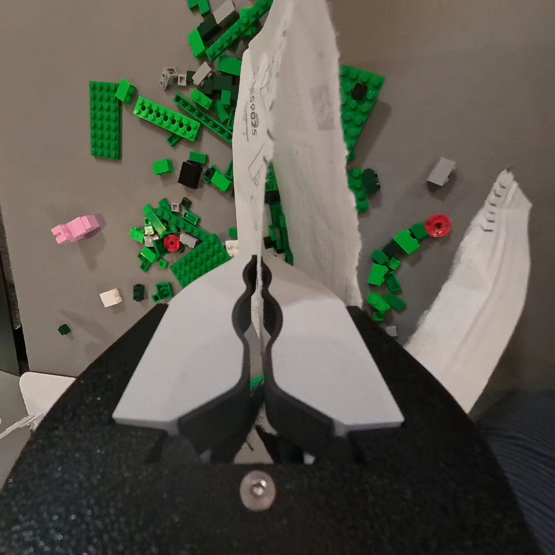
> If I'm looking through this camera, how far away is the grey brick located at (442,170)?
Somewhere near 22 centimetres.
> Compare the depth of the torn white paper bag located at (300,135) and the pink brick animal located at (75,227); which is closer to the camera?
Looks like the torn white paper bag.
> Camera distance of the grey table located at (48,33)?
27 centimetres.
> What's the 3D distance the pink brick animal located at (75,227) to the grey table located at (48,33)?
Straight line: 18 centimetres.
